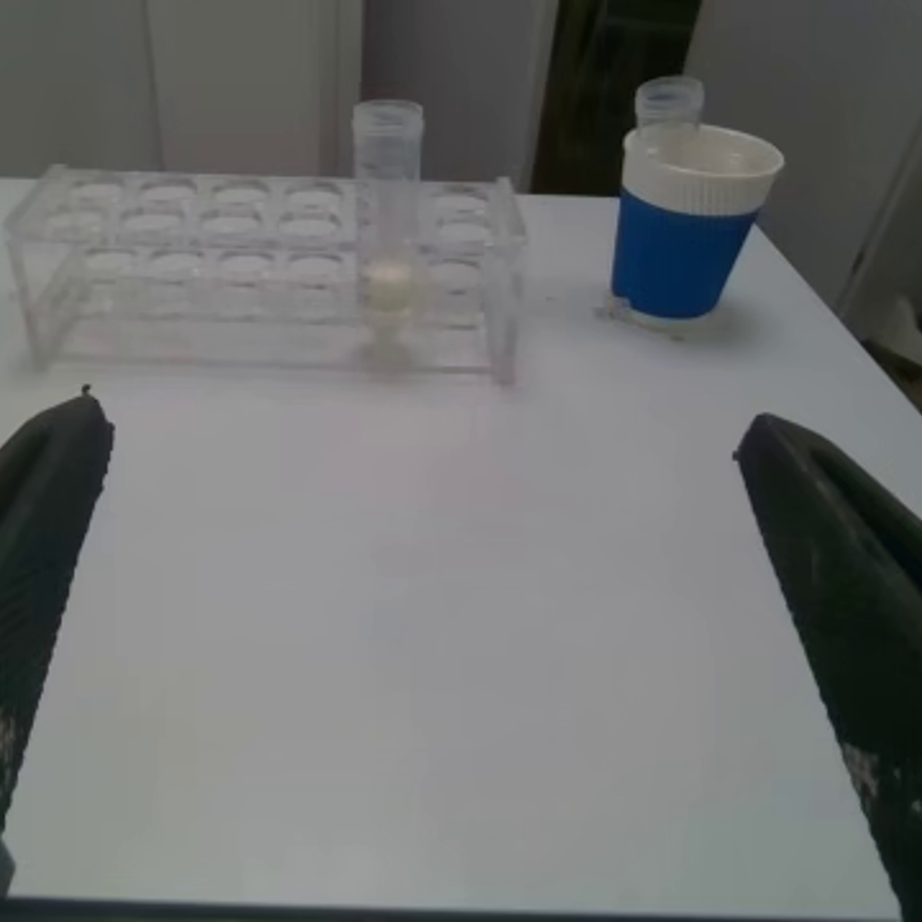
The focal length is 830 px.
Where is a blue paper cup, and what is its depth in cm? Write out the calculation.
Pixel: (700, 180)
Opposite edges: (686, 325), (706, 126)
Apparent span = √((706 − 686)² + (325 − 126)²) = 200 px
True span ≈ 10.2 cm
Depth = focal length × true span / apparent span = 830 × 10.2 / 200 = 42.3 cm
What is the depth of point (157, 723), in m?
0.263
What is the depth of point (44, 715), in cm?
26.4
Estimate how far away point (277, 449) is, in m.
0.368
